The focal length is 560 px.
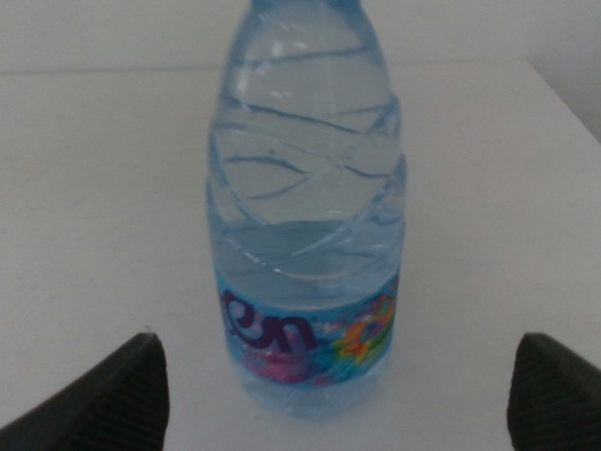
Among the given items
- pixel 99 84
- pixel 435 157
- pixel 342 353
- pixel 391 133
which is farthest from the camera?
pixel 99 84

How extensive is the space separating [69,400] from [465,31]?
45.9 cm

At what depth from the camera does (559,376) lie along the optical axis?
9.6 centimetres

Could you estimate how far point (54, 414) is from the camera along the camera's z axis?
84mm

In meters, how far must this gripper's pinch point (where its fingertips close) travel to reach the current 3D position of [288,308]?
0.05

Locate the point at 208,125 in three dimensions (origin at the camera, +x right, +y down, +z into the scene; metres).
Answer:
(-0.065, -0.071, 0.402)

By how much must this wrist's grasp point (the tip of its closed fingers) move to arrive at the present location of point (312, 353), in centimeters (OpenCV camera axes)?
(-0.3, 0.9, 6.3)

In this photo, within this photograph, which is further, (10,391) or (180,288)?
(180,288)

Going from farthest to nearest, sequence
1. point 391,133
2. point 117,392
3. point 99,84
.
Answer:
1. point 99,84
2. point 391,133
3. point 117,392

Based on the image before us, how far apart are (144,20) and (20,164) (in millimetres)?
163

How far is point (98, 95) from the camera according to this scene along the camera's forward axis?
0.45m

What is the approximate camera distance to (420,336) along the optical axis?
0.24 metres

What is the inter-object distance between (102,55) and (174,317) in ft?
0.99

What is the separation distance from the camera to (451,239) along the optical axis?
294mm

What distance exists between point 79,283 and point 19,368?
52 mm

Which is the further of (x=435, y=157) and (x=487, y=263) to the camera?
(x=435, y=157)

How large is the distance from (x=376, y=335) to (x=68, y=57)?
1.284 ft

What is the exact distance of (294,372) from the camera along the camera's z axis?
0.616 feet

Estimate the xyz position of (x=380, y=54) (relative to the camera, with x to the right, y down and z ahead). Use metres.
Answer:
(0.067, -0.144, 0.479)

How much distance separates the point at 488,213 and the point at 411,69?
21.2 cm

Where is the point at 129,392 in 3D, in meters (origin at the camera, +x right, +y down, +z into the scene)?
(-0.030, 0.029, 0.099)

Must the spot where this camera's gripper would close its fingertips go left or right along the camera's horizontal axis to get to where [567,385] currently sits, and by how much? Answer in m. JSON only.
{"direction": "right", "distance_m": 0.037}

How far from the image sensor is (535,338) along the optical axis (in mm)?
110

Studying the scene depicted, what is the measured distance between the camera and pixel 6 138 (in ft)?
1.28

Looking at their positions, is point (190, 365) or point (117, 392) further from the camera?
point (190, 365)

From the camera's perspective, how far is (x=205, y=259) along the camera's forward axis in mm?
283

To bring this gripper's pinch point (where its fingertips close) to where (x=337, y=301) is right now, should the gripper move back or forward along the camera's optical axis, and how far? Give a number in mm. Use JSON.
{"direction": "forward", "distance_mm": 54}
